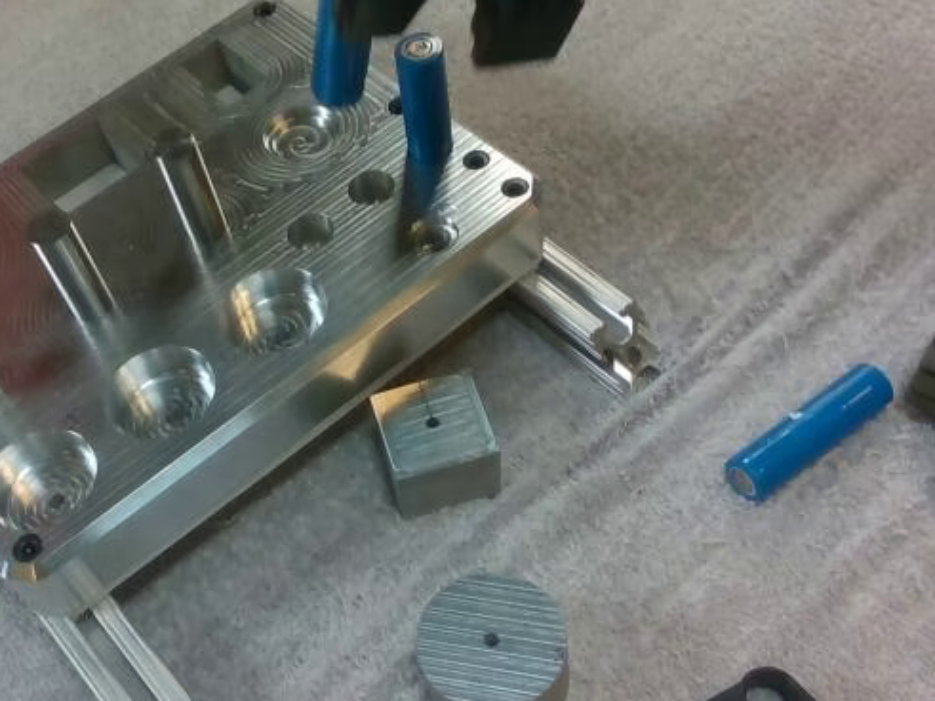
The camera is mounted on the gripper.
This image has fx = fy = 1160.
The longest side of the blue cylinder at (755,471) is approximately 6.8 cm.
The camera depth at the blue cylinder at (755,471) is 41.1 cm.
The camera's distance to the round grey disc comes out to 38.1 cm.
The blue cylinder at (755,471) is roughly 1.8 cm across.
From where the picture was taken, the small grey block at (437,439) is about 42.3 cm away.
